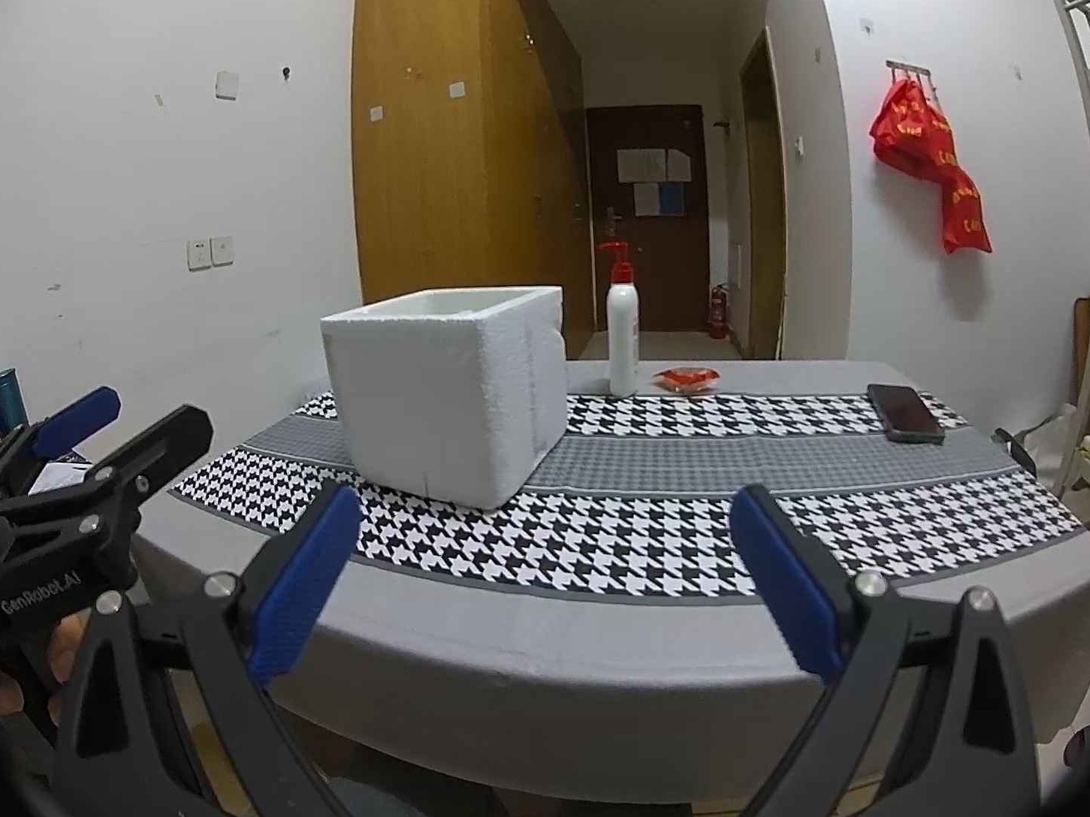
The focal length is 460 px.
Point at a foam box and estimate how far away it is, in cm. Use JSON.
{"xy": [448, 382], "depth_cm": 34.8}
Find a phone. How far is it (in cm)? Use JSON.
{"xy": [907, 420], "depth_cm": 41.2}
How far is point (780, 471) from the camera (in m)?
0.384
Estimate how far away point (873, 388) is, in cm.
51.0
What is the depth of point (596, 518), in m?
0.352
